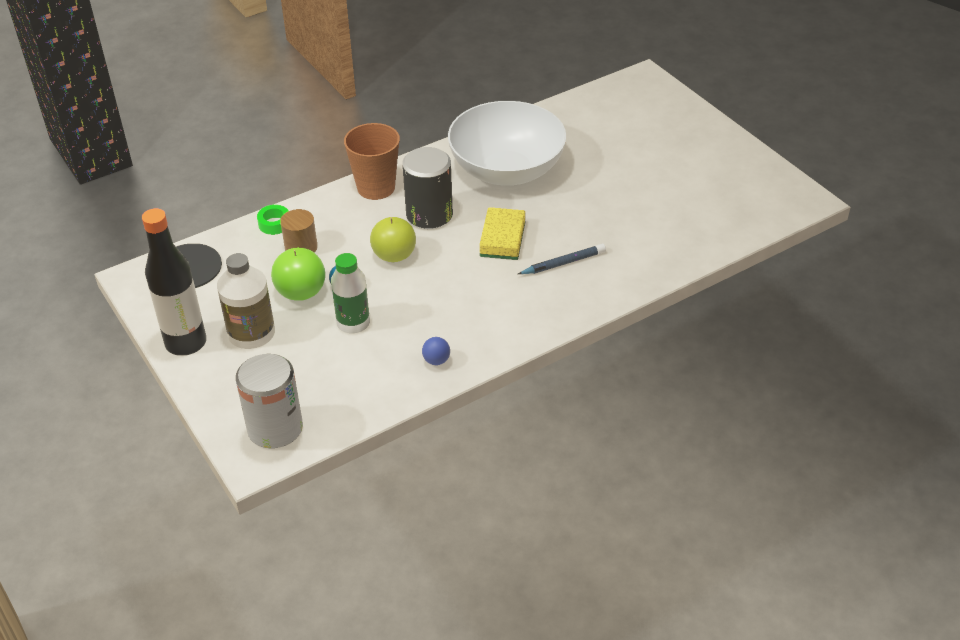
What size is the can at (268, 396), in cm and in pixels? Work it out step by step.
True span ≈ 12.6 cm
Edge pixels: (260, 354), (279, 447)
Apparent span = √((279 - 260)² + (447 - 354)²) = 95 px
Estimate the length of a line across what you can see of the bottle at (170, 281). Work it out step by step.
True span ≈ 5.8 cm
Edge pixels: (148, 287), (191, 276)
Apparent span = √((191 - 148)² + (287 - 276)²) = 44 px
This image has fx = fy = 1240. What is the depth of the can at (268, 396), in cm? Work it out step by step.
Distance from the camera = focal length × true span / apparent span = 1240 × 12.6 / 95 = 164.5 cm
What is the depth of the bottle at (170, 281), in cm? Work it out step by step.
Distance from the camera = focal length × true span / apparent span = 1240 × 5.8 / 44 = 163.5 cm
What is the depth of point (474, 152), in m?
2.06
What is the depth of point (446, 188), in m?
1.90
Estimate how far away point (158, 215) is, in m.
1.61
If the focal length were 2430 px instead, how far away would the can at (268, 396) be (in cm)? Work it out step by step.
Distance from the camera = focal length × true span / apparent span = 2430 × 12.6 / 95 = 322.3 cm
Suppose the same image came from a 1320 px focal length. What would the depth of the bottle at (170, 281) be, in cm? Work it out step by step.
Distance from the camera = focal length × true span / apparent span = 1320 × 5.8 / 44 = 174.0 cm
